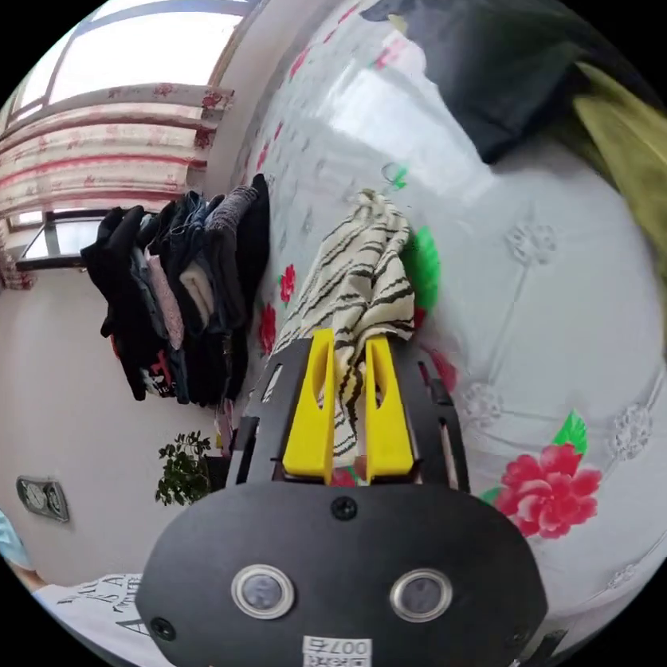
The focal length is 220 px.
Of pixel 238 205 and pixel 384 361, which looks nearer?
pixel 384 361

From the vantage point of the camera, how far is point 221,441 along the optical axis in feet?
3.741

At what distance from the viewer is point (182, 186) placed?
3.455ft

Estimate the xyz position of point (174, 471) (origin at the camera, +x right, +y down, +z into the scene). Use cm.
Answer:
(-78.8, 67.6, 81.5)

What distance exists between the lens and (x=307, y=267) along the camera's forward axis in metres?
0.355

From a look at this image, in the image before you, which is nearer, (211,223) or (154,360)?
(211,223)

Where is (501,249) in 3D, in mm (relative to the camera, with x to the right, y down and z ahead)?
(111, -56, 117)

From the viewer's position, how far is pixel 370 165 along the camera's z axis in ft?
0.738

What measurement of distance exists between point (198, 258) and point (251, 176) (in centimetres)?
63.8

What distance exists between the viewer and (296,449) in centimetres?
6.4

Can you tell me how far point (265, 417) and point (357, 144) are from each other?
343mm

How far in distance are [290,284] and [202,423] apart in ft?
4.578

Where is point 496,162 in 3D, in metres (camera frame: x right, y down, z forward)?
(0.119, -0.126, 0.108)

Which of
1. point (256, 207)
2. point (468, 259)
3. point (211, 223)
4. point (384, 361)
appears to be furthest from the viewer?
point (256, 207)

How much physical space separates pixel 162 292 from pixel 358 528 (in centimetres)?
58.9

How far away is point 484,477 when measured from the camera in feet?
0.382

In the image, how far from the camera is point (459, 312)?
0.479 feet

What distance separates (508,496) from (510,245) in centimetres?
16.8

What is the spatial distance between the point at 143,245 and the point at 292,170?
1.308 feet

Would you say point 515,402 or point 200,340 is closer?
point 515,402

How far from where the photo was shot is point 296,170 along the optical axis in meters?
0.419

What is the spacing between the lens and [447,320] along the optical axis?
15.4cm

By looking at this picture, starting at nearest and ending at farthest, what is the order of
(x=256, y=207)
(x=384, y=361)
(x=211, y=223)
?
(x=384, y=361)
(x=211, y=223)
(x=256, y=207)
